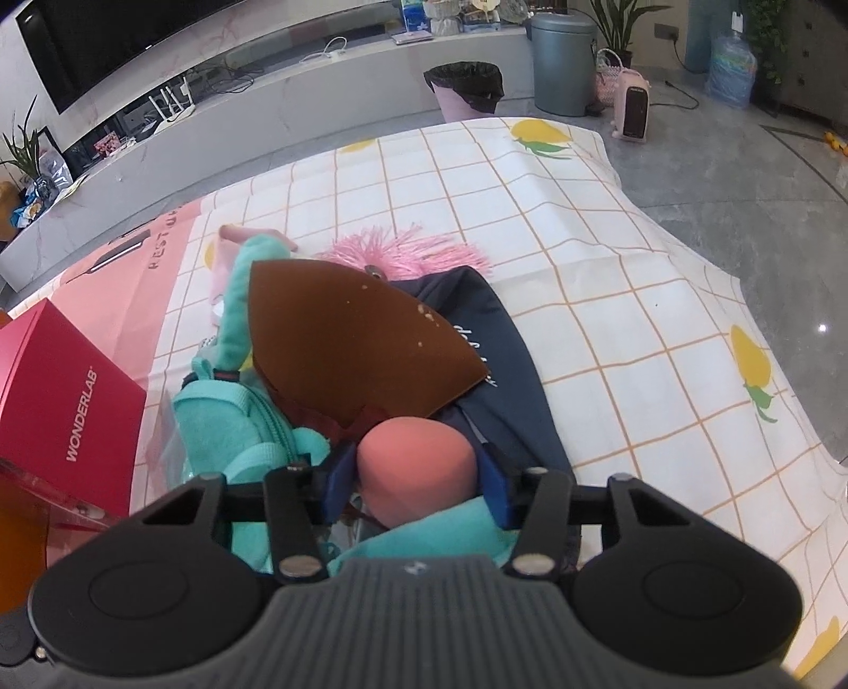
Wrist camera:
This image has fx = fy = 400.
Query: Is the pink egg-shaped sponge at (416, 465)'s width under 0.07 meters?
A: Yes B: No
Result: A: Yes
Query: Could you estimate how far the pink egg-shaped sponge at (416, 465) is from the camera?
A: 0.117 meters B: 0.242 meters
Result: A: 0.117 meters
